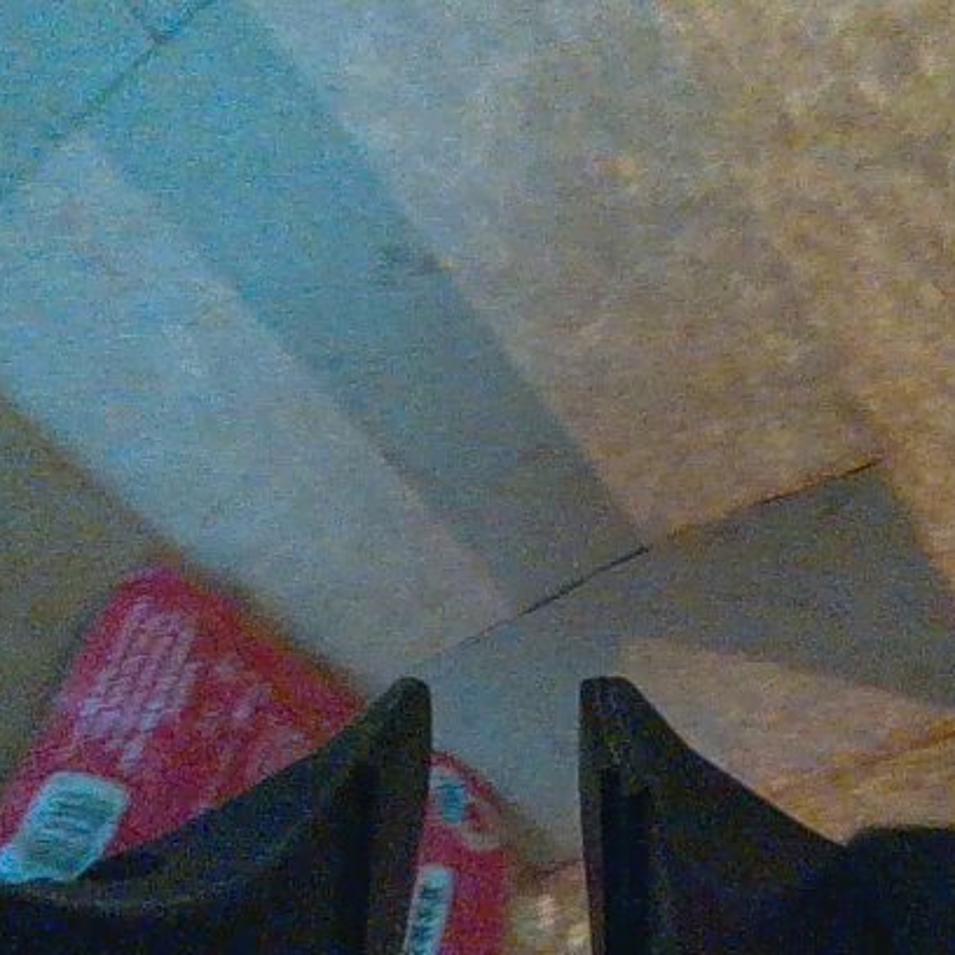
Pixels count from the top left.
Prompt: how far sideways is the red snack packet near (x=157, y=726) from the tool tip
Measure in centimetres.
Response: left by 6.1 centimetres

